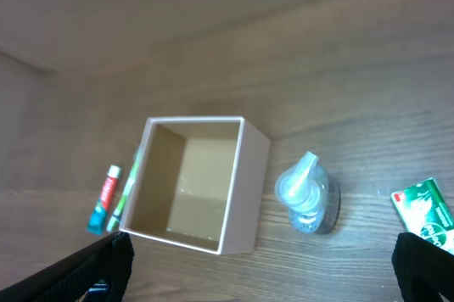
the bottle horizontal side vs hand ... Right
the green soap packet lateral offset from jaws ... 7.7 inches right
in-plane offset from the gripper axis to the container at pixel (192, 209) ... 4.8 inches left, 9.3 inches down
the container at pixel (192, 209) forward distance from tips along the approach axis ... 13.1 inches
